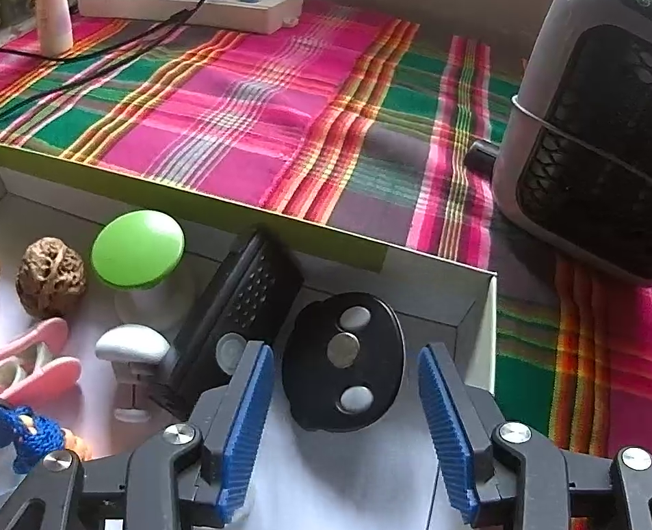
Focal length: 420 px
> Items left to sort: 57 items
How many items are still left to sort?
57 items
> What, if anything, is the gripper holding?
The gripper is open and holding nothing.
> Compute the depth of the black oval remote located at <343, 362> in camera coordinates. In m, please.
Depth: 0.120 m.
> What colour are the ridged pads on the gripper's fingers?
Blue
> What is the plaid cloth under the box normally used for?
It is normally used to cover and protect a table.
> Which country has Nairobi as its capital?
Kenya
